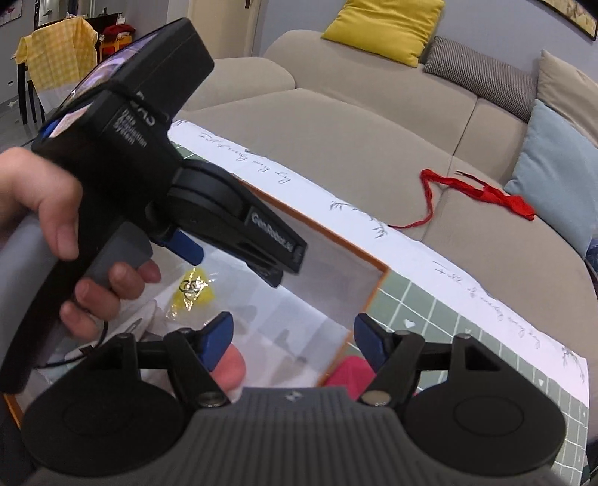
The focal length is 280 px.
Question: From where this photo was taken, how far away is the spot at (519, 162)? Roughly is fine.
Answer: 68 cm

Question: How far away from the viewer does the spot at (462, 269) sit? Roughly is fine.
Answer: 44 cm

Question: Depth estimate for the spot at (247, 144), please. Roughly is fine.
Answer: 60 cm

Question: Report the depth value at the spot at (187, 315). Roughly is fine.
Answer: 29 cm

Question: Please tell me the depth of the spot at (444, 104) as seen from the camera. Roughly is fine.
Answer: 83 cm

